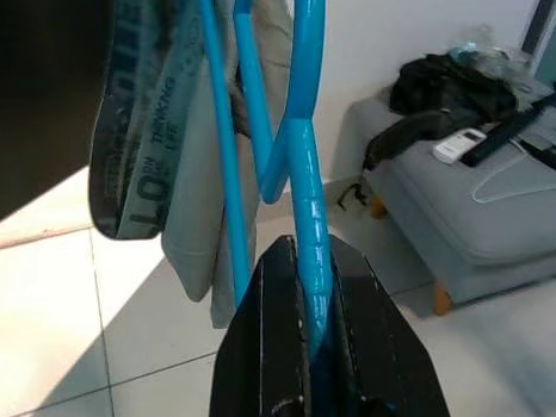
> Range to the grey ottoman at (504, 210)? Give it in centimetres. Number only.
86.5
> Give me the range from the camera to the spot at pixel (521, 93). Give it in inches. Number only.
40.6
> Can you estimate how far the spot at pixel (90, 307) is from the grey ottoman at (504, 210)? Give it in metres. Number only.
0.878
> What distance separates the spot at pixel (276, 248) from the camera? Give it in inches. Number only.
3.5
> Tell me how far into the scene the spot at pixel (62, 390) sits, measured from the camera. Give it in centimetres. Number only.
96.5
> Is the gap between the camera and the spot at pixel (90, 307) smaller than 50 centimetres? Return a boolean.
false
